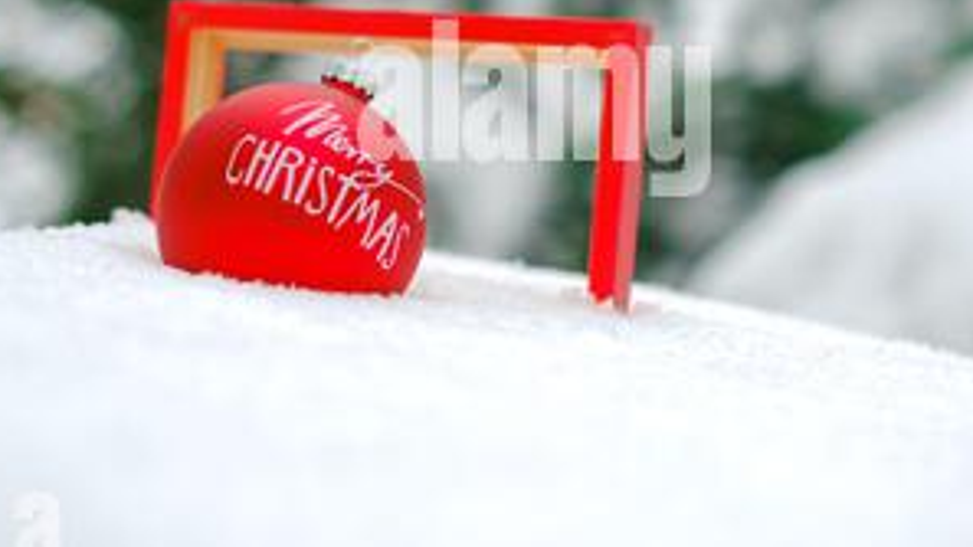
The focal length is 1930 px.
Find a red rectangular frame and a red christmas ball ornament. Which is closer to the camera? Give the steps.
Red rectangular frame: at (420, 37), depth ≈ 62.9 cm
Red christmas ball ornament: at (296, 191), depth ≈ 55.6 cm
Comparison: 55.6 < 62.9
Answer: red christmas ball ornament
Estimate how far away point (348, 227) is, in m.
0.563
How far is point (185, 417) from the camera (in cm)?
42.1
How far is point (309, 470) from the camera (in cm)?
41.1
